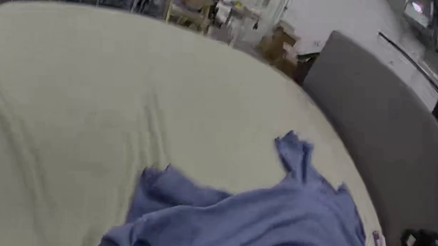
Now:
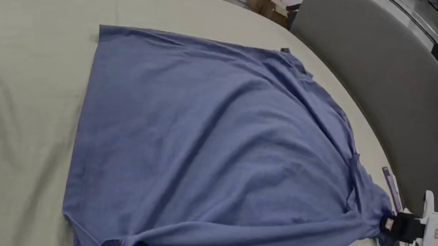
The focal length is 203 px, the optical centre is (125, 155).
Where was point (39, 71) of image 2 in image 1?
[65, 129]
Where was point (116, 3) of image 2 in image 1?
[141, 49]
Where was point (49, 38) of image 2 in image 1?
[74, 85]
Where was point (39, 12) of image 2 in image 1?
[64, 46]
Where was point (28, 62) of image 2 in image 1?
[52, 113]
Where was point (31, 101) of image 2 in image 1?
[57, 167]
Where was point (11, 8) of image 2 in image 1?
[34, 32]
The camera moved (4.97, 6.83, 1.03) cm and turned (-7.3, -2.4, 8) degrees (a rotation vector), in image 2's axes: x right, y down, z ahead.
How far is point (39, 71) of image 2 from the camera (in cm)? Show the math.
In image 1: (65, 129)
Lens distortion: too large to triangulate
Depth by eye ≈ 28.7 cm
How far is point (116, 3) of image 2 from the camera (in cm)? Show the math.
In image 1: (141, 49)
Lens distortion: too large to triangulate
Depth by eye ≈ 52.1 cm
